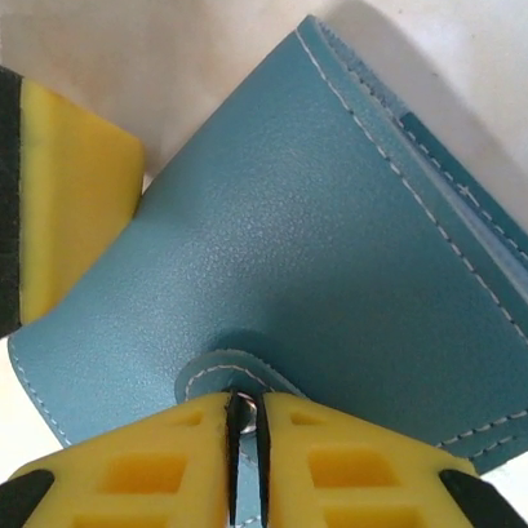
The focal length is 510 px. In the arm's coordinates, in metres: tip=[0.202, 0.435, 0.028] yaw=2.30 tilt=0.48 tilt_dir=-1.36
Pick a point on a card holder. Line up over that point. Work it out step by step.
Card holder: at (350, 257)
Spot straight below the gripper: (248, 415)
Offset right in the picture ≈ 0.017 m
Offset up in the picture ≈ 0.032 m
Picture right, in the arm's axes = (cos(yaw), sin(yaw)) = (cos(2.30), sin(2.30)) = (-0.666, 0.746)
Picture up, in the arm's axes = (-sin(yaw), cos(yaw)) = (-0.746, -0.666)
Move = offset right × picture right + offset up × picture up = 0.017 × (-0.666, 0.746) + 0.032 × (-0.746, -0.666) = (-0.035, -0.009) m
New position = tip + move = (0.202, 0.435) + (-0.035, -0.009) = (0.167, 0.426) m
Distance to move = √((-0.035)² + (-0.009)²) = 0.036 m
Lined up before the move (within 0.02 m)? 0.036 ≥ 0.02, so no
